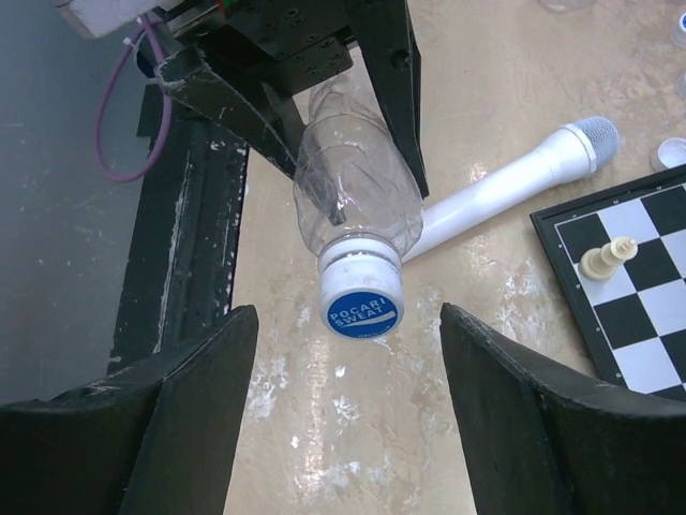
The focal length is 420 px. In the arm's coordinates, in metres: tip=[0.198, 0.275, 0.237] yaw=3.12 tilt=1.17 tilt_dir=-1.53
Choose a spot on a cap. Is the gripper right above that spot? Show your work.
Cap: at (360, 283)
Spot straight below the gripper: (347, 314)
Offset right in the image ≈ 0.006 m
Offset up in the image ≈ 0.008 m
Image right, in the arm's axes = (cos(yaw), sin(yaw)) = (cos(3.12), sin(3.12)) = (-1.000, 0.022)
Image up, in the arm's axes = (-sin(yaw), cos(yaw)) = (-0.022, -1.000)
Move = offset right · image right + offset up · image up = 0.006 · (-1.000, 0.022) + 0.008 · (-0.022, -1.000) = (-0.006, -0.008) m
Target = tip + move = (0.198, 0.275) + (-0.006, -0.008) = (0.192, 0.267) m
Length of the move = √((-0.006)² + (-0.008)²) = 0.010 m
Lined up (within 0.02 m)? 0.010 < 0.02, so yes
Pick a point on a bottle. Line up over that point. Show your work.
Bottle: at (356, 192)
Spot straight below the gripper: (347, 314)
Offset right in the image ≈ 0.003 m
Offset up in the image ≈ 0.049 m
Image right, in the arm's axes = (cos(yaw), sin(yaw)) = (cos(3.12), sin(3.12)) = (-1.000, 0.022)
Image up, in the arm's axes = (-sin(yaw), cos(yaw)) = (-0.022, -1.000)
Move = offset right · image right + offset up · image up = 0.003 · (-1.000, 0.022) + 0.049 · (-0.022, -1.000) = (-0.004, -0.049) m
Target = tip + move = (0.198, 0.275) + (-0.004, -0.049) = (0.194, 0.226) m
Length of the move = √((-0.004)² + (-0.049)²) = 0.049 m
Lined up before moving (within 0.02 m)? 0.049 ≥ 0.02, so no
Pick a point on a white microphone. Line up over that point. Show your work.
White microphone: at (582, 145)
Spot straight below the gripper: (347, 314)
Offset right in the image ≈ 0.161 m
Offset up in the image ≈ 0.159 m
Image right, in the arm's axes = (cos(yaw), sin(yaw)) = (cos(3.12), sin(3.12)) = (-1.000, 0.022)
Image up, in the arm's axes = (-sin(yaw), cos(yaw)) = (-0.022, -1.000)
Move = offset right · image right + offset up · image up = 0.161 · (-1.000, 0.022) + 0.159 · (-0.022, -1.000) = (-0.164, -0.155) m
Target = tip + move = (0.198, 0.275) + (-0.164, -0.155) = (0.034, 0.120) m
Length of the move = √((-0.164)² + (-0.155)²) = 0.226 m
Lined up before moving (within 0.02 m)? 0.226 ≥ 0.02, so no
